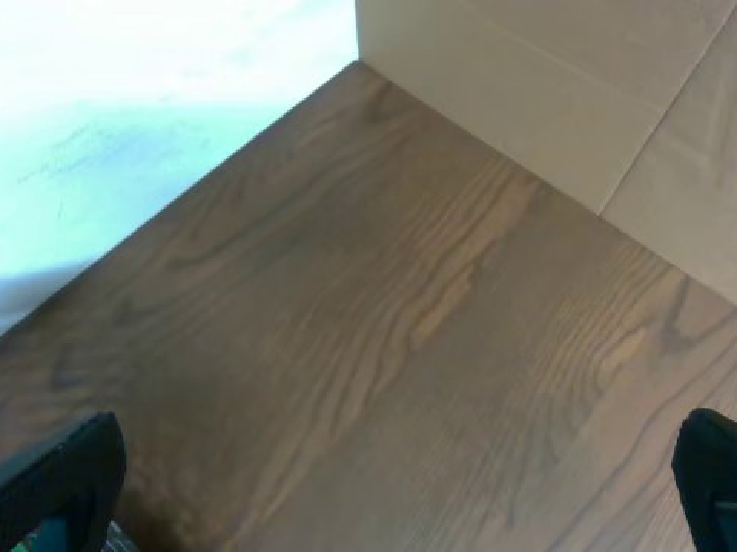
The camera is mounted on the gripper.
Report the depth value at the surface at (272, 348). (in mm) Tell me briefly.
From the lens, the surface at (272, 348) is about 552mm away.

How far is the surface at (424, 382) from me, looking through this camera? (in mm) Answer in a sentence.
The distance from the camera to the surface at (424, 382) comes out to 526mm.

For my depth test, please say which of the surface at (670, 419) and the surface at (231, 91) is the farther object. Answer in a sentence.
Out of the surface at (670, 419) and the surface at (231, 91), the one further from the camera is the surface at (231, 91).

